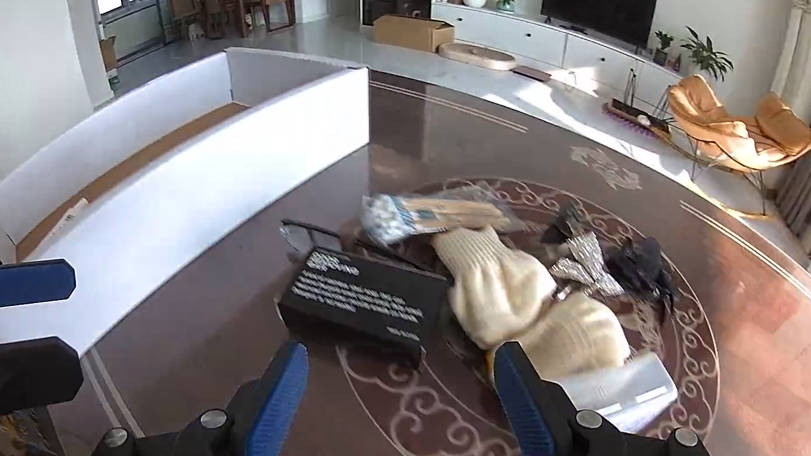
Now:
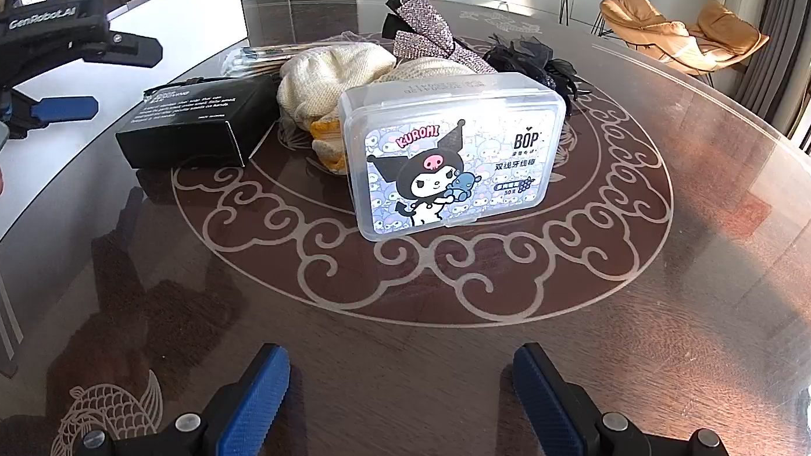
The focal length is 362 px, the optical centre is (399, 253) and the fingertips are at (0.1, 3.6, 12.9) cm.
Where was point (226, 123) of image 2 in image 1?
[420, 348]
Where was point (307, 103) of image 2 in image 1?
[486, 331]
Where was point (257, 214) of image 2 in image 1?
[439, 426]
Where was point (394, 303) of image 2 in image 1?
out of view
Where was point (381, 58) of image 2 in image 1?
[546, 285]
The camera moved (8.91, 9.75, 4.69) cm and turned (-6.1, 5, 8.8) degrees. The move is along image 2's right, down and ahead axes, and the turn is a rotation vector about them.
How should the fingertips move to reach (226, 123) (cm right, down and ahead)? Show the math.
Match in image 1: (420, 348)
Lens distortion: too large to triangulate
Estimated depth: about 16.4 cm
Right of the camera: about -9.0 cm
Down from the camera: about -6.8 cm
From the fingertips = (right, down, depth) - fingertips = (-9.0, -6.8, 16.4) - (0.1, 3.6, 12.9) = (-9.1, -10.4, 3.5) cm
Is that point where the fingertips would close? no
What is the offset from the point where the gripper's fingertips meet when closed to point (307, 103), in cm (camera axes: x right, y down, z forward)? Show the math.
Match in image 1: (486, 331)
Lens distortion: too large to triangulate
Estimated depth: about 17.8 cm
Right of the camera: about -4.9 cm
Down from the camera: about -8.1 cm
From the fingertips = (right, down, depth) - fingertips = (-4.9, -8.1, 17.8) - (0.1, 3.6, 12.9) = (-5.0, -11.7, 4.9) cm
Is that point where the fingertips would close? no
